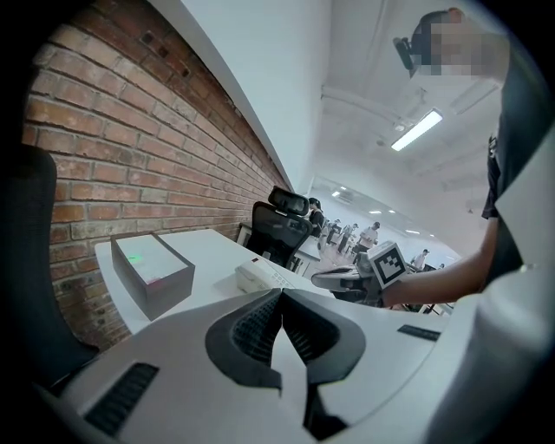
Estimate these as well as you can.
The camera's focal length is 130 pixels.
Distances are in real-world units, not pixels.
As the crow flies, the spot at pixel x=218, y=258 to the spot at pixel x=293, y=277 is 35.3cm.
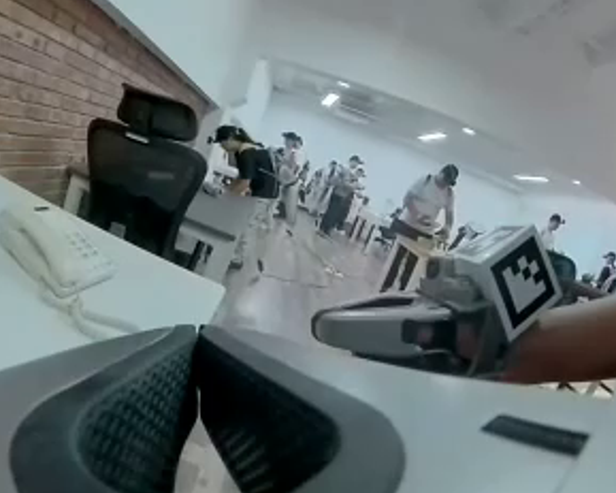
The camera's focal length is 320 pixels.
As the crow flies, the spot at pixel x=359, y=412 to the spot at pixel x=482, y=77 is 408.3cm.
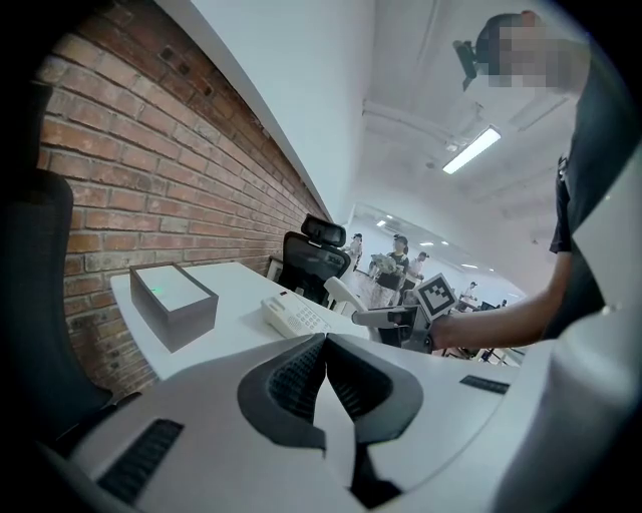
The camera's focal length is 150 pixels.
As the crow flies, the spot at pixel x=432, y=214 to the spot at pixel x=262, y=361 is 384.5cm.
